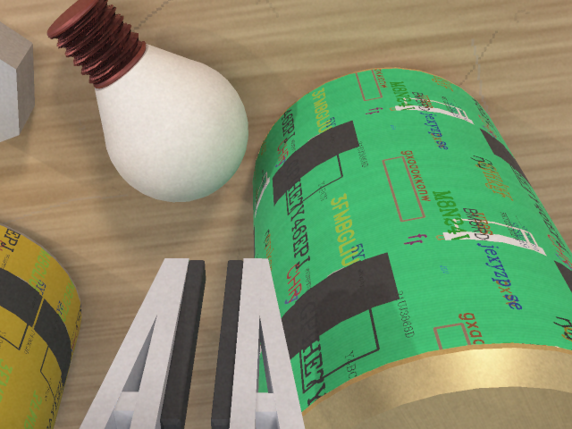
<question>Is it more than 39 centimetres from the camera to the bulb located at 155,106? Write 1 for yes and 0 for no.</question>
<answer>0</answer>
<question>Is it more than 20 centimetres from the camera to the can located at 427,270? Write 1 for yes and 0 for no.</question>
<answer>0</answer>
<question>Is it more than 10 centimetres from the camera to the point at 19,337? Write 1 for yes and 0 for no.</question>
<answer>1</answer>
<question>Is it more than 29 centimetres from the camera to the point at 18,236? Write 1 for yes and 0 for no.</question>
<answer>0</answer>
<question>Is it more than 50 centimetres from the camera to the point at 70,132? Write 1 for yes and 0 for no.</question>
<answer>0</answer>
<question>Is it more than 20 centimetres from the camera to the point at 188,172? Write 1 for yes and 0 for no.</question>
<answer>0</answer>
